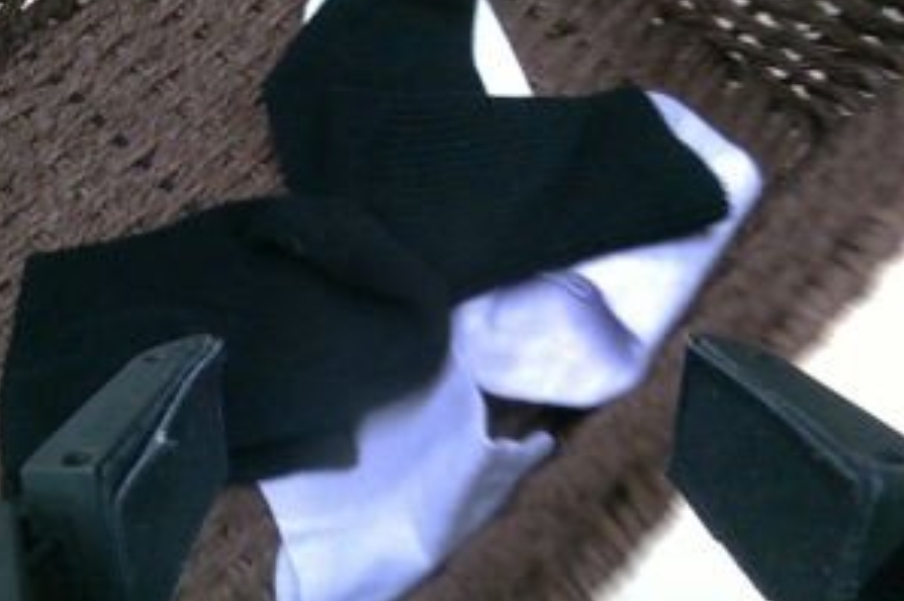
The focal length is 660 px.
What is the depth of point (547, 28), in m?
0.259
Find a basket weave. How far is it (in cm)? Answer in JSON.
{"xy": [80, 129], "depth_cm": 24.1}
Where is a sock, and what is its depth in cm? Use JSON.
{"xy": [280, 274], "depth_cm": 21.1}
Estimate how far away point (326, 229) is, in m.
0.212
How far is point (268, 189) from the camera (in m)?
0.241
